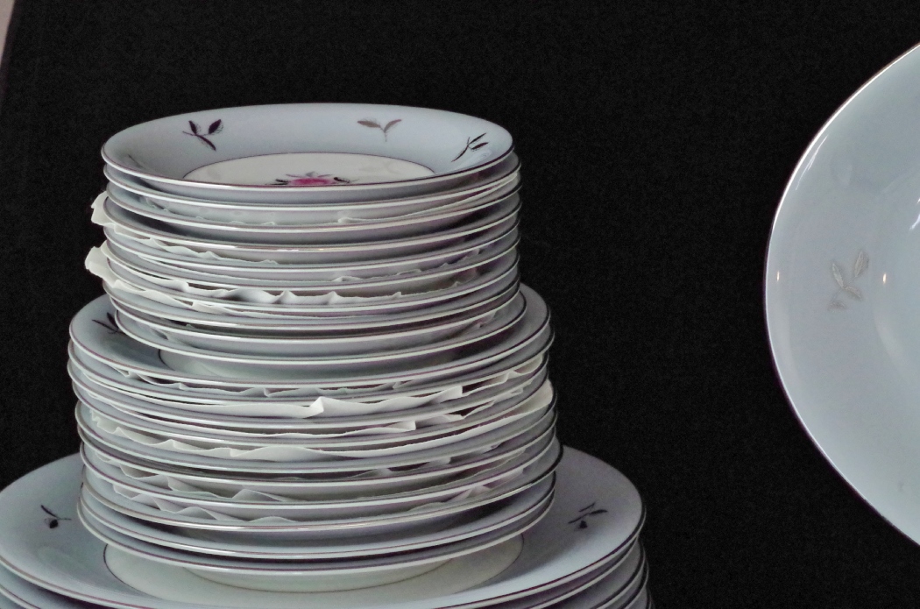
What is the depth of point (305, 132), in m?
1.507
